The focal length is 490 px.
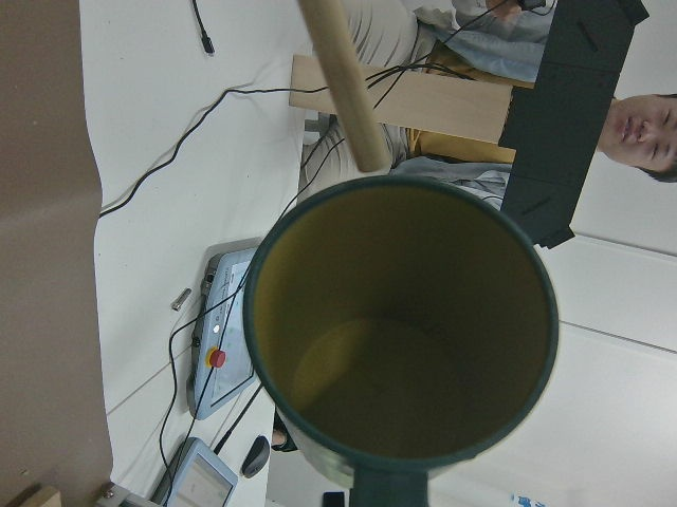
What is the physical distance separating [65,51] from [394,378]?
1.019ft

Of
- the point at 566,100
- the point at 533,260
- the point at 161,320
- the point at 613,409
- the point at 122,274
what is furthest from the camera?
the point at 613,409

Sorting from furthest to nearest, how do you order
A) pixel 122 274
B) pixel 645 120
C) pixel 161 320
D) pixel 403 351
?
pixel 645 120, pixel 161 320, pixel 122 274, pixel 403 351

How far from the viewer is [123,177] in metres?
0.57

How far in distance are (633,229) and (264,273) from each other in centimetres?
224.2

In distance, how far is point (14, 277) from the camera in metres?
0.34

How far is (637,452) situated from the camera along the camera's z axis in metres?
2.34

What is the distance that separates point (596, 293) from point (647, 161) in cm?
108.5

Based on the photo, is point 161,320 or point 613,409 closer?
point 161,320

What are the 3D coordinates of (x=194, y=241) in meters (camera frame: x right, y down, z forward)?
(-0.220, -0.023, 0.747)

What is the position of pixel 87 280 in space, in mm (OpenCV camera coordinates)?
(-208, 20, 407)

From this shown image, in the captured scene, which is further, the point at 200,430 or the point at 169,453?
the point at 200,430

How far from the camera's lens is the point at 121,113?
54.0cm

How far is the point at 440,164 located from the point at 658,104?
52.7 centimetres

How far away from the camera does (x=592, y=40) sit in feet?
2.47

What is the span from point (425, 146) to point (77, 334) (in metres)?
1.17

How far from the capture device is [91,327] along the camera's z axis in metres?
0.43

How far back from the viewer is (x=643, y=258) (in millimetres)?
2043

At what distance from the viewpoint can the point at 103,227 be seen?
1.835 feet

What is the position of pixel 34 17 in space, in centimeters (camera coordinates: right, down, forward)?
(-19.1, -15.0, 30.5)

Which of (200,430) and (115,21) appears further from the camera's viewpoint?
(200,430)

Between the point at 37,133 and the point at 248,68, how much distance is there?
492 mm

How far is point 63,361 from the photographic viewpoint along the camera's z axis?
0.41m
